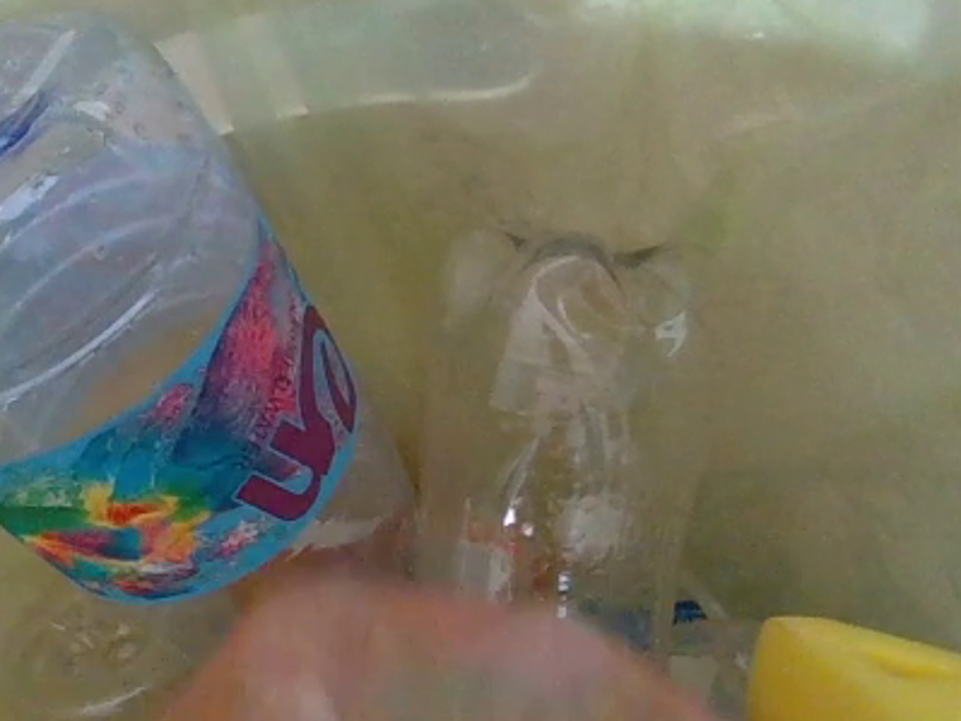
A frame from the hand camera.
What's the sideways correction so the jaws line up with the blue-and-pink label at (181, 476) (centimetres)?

2.6cm left

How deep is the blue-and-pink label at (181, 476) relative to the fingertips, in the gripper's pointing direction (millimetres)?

51mm

